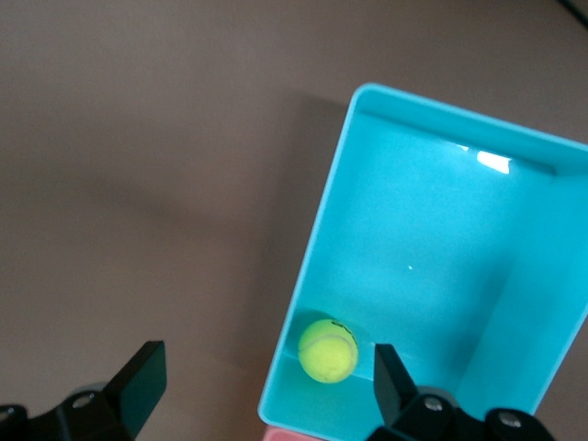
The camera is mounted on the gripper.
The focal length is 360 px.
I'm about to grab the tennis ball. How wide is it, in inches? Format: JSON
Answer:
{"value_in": 2.4}
